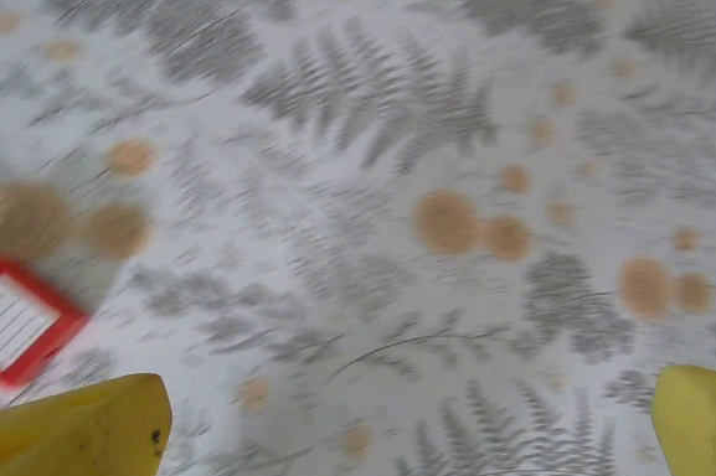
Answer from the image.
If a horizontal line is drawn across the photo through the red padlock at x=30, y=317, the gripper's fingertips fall below it.
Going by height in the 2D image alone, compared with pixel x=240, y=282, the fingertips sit lower.
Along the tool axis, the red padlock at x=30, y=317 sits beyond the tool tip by 0.095 m.
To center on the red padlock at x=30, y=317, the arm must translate left.
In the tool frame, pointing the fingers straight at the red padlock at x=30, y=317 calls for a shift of 0.161 m left and 0.056 m down.
